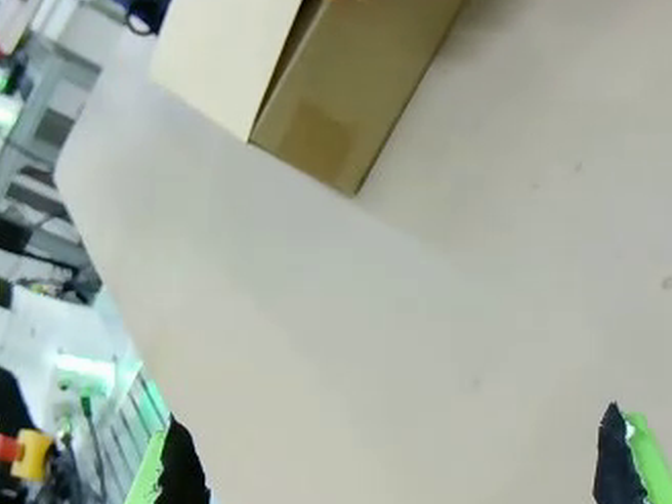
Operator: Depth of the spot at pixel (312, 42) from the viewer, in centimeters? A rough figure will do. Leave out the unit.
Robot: 44
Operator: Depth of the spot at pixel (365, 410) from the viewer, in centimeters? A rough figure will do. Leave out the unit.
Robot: 41
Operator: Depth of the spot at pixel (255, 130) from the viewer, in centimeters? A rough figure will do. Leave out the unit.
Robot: 45
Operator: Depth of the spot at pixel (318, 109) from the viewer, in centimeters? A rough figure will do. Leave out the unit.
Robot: 46
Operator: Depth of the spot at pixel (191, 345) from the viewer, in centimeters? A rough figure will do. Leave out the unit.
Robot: 58
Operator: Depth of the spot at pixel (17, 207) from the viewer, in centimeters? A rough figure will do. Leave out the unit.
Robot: 245
